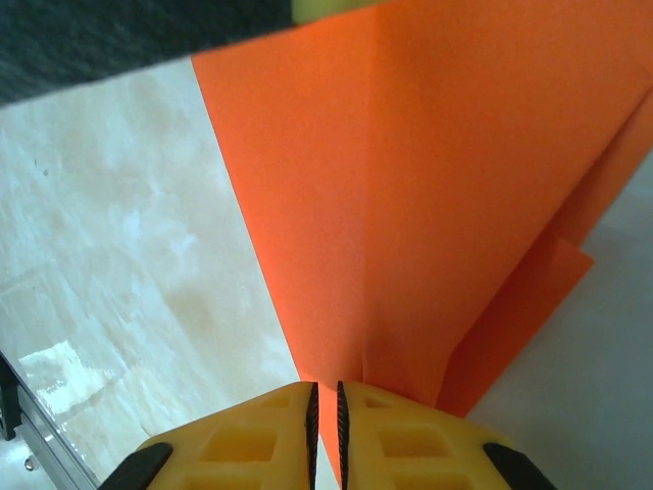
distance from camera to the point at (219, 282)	0.122 m.
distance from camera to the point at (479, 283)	0.074 m.
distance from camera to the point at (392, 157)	0.075 m.
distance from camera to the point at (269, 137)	0.094 m.
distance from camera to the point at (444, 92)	0.068 m.
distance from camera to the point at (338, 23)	0.077 m.
